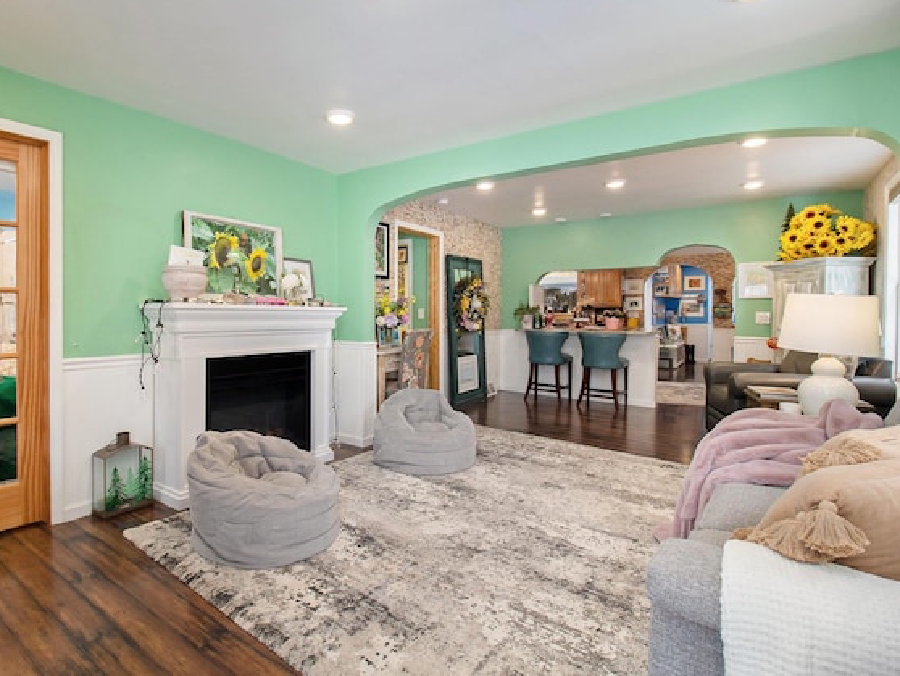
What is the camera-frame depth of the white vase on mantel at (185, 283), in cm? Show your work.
Opposite edges: (162, 282), (208, 282)
Actual size across the line of sight ≈ 28.4 cm
Apparent size = 208 − 162 = 46 px
Focal length ≈ 500 px
Distance = focal length × actual size / apparent size = 500 × 28.4 / 46 = 308.7 cm
